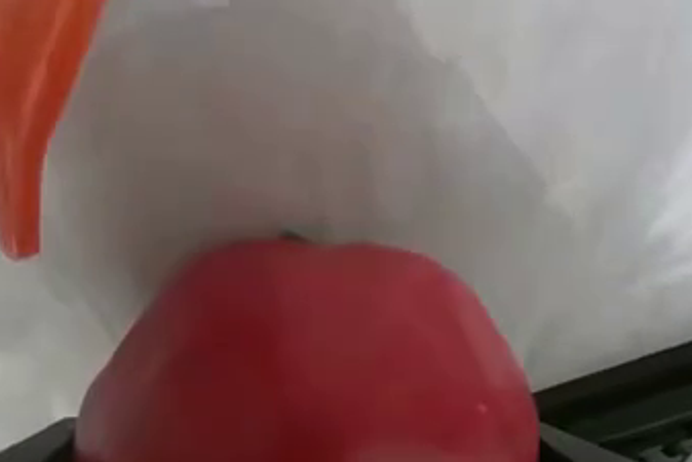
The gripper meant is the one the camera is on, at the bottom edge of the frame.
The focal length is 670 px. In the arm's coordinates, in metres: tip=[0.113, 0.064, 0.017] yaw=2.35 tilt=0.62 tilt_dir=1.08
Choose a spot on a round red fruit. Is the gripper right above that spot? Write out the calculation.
Round red fruit: at (304, 368)
Where the gripper would land: (271, 305)
Error right in the picture ≈ -0.005 m (as if seen from straight overhead; perspective puts the point's pixel right of the landing spot)
Error up in the picture ≈ 0.032 m (as if seen from straight overhead; perspective puts the point's pixel below the landing spot)
Picture right, in the arm's axes = (cos(yaw), sin(yaw)) = (cos(2.35), sin(2.35)) = (-0.703, 0.711)
Picture up, in the arm's axes = (-sin(yaw), cos(yaw)) = (-0.711, -0.703)
Move = error right × picture right + error up × picture up = -0.005 × (-0.703, 0.711) + 0.032 × (-0.711, -0.703) = (-0.019, -0.026) m
Target = tip + move = (0.113, 0.064) + (-0.019, -0.026) = (0.094, 0.038) m
Distance to move = √((-0.019)² + (-0.026)²) = 0.032 m
Lined up (within 0.02 m)? 0.032 ≥ 0.02, so no
